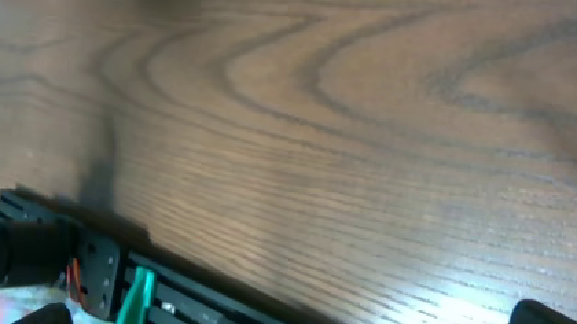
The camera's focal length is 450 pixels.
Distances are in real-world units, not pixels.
1. I want to know how far point (353, 198) is from point (444, 261). Roughly is fine.
7 cm
2. Which one's nearer, point (61, 164) or point (444, 261)?
Point (444, 261)
3. Estimate the camera's range to point (231, 223). Roughly is fine.
35 cm
4. Estimate, in the real 3D scene, the distance from point (118, 83) to point (173, 105). Roughly is fine.
10 cm
5. Work out how far point (118, 83) is from the camera's viewpoint. Roughly is fine.
47 cm
